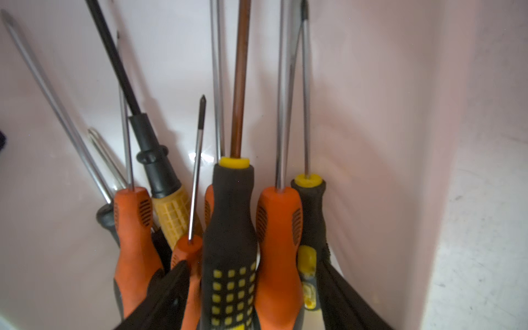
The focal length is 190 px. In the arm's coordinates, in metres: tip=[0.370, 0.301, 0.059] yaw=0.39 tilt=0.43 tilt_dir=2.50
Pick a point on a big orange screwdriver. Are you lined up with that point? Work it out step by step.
Big orange screwdriver: pixel (279, 308)
Going straight down, the gripper lands at: (258, 270)
Error right in the image: about 0.012 m
Error up in the image: about -0.010 m
Image right, in the arm's axes = (cos(yaw), sin(yaw)) = (cos(0.39), sin(0.39)) = (0.925, 0.380)
Image up, in the arm's axes = (-sin(yaw), cos(yaw)) = (-0.380, 0.925)
Move = error right * image right + error up * image up = 0.012 * (0.925, 0.380) + (-0.010) * (-0.380, 0.925) = (0.015, -0.005) m
Goal = tip + move = (0.370, 0.301) + (0.015, -0.005) = (0.385, 0.296) m
Length of the move = sqrt(0.015^2 + (-0.005)^2) = 0.016 m
Lined up (within 0.02 m)? 0.016 < 0.02, so yes
